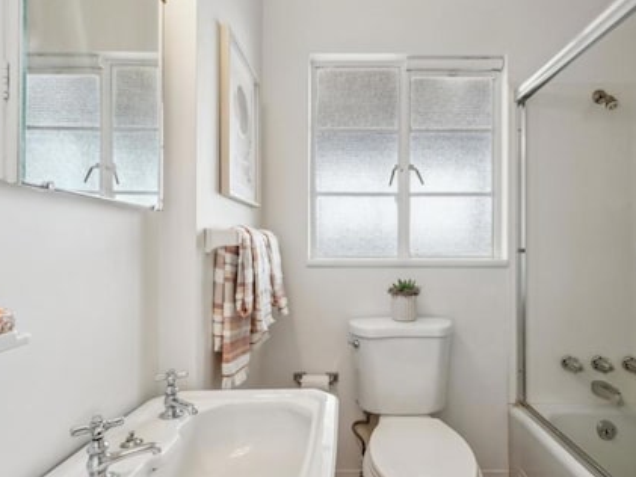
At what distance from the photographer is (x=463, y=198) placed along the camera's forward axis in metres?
1.85

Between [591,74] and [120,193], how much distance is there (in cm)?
159

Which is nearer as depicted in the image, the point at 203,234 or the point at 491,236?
the point at 203,234

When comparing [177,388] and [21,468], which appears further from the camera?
[177,388]

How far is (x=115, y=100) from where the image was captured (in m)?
0.86

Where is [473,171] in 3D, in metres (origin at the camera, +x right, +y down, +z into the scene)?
(0.74, -0.31, 1.85)

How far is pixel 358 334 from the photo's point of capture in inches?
64.2

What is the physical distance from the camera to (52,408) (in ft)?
2.37

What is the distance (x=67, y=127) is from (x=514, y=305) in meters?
1.73

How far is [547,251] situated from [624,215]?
0.35m

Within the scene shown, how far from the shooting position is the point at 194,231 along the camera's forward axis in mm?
1081

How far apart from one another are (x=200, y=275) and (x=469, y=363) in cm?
125

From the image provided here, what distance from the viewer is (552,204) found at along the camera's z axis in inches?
63.6

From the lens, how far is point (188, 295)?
42.3 inches

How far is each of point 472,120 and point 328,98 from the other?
68cm

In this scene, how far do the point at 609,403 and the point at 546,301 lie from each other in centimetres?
43

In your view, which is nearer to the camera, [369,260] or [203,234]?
[203,234]

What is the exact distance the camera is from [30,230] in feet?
2.21

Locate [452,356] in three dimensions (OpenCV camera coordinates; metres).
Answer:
(0.60, 0.53, 1.74)

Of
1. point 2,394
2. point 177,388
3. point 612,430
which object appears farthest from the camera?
point 612,430

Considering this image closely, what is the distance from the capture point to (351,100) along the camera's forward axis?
1.90 metres

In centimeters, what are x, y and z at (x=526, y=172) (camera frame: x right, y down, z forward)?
(93, -29, 172)

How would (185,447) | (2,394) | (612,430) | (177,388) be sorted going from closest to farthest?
(2,394)
(185,447)
(177,388)
(612,430)
